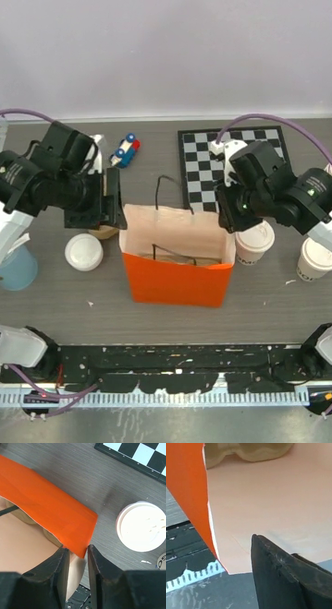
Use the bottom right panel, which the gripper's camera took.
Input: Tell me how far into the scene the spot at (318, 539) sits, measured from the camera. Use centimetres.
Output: Around 25.8 centimetres.
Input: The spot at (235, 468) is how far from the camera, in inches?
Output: About 15.9 inches from the camera.
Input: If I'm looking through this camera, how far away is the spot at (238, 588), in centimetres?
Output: 59.7 centimetres from the camera.
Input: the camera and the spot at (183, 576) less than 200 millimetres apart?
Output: nope
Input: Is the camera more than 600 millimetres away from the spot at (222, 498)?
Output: nope
